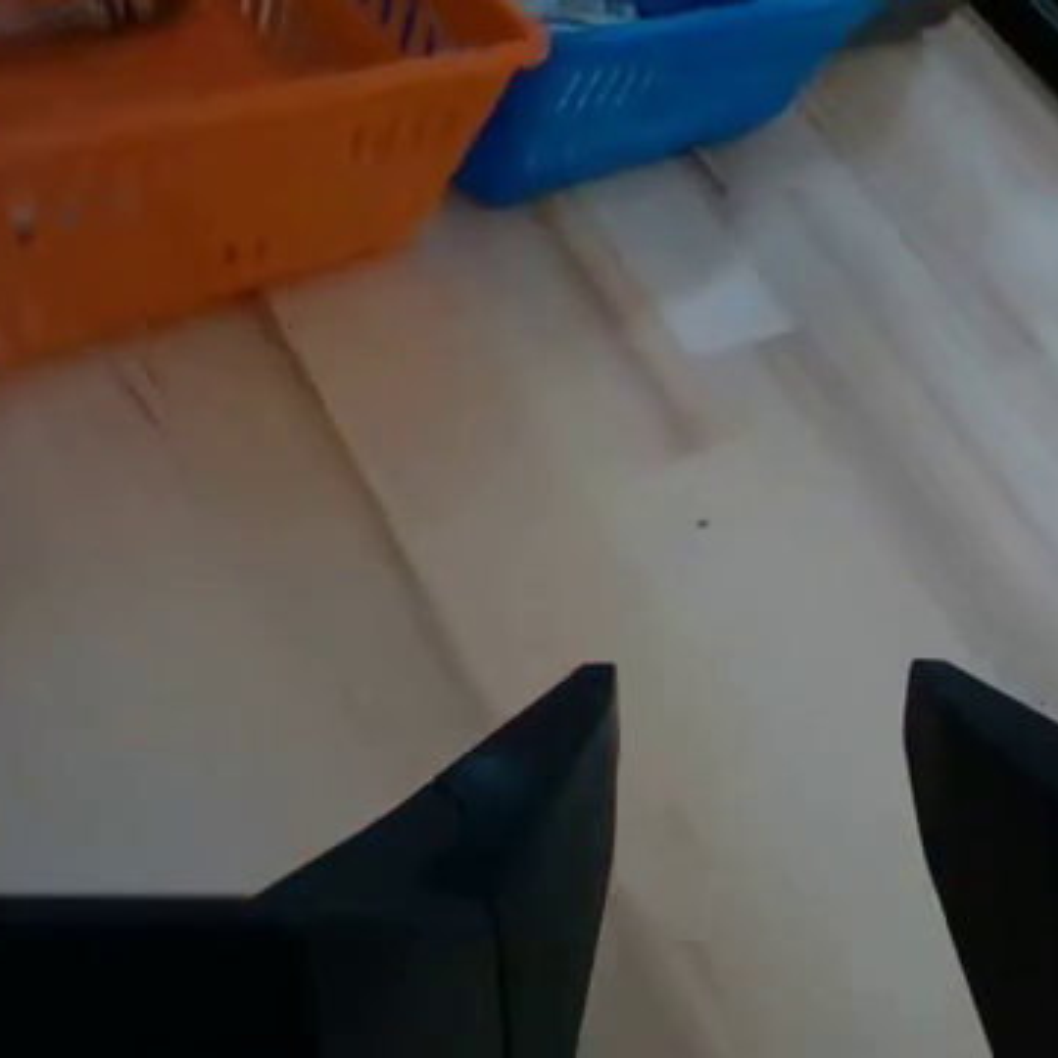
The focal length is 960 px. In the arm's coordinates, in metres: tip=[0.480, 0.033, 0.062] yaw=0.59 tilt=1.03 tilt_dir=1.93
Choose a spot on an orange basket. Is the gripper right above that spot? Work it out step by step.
Orange basket: pixel (7, 195)
Where the gripper would land: (587, 867)
Error right in the image ≈ -0.107 m
Error up in the image ≈ 0.070 m
Image right, in the arm's axes = (cos(yaw), sin(yaw)) = (cos(0.59), sin(0.59)) = (0.831, 0.556)
Image up, in the arm's axes = (-sin(yaw), cos(yaw)) = (-0.556, 0.831)
Move = error right · image right + error up · image up = -0.107 · (0.831, 0.556) + 0.070 · (-0.556, 0.831) = (-0.128, -0.001) m
Goal = tip + move = (0.480, 0.033) + (-0.128, -0.001) = (0.352, 0.032) m
Length of the move = √((-0.128)² + (-0.001)²) = 0.128 m
Lined up (within 0.02 m)? 0.128 ≥ 0.02, so no
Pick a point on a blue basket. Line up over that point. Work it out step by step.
Blue basket: pixel (653, 86)
Where the gripper would land: (587, 867)
Error right in the image ≈ -0.006 m (measured parallel to the ground, though from here the point appears right of the landing spot)
Error up in the image ≈ 0.176 m
Image right, in the arm's axes = (cos(yaw), sin(yaw)) = (cos(0.59), sin(0.59)) = (0.831, 0.556)
Image up, in the arm's axes = (-sin(yaw), cos(yaw)) = (-0.556, 0.831)
Move = error right · image right + error up · image up = -0.006 · (0.831, 0.556) + 0.176 · (-0.556, 0.831) = (-0.103, 0.143) m
Goal = tip + move = (0.480, 0.033) + (-0.103, 0.143) = (0.377, 0.176) m
Length of the move = √((-0.103)² + 0.143²) = 0.176 m
Lined up to begin with (within 0.02 m)? 0.176 ≥ 0.02, so no
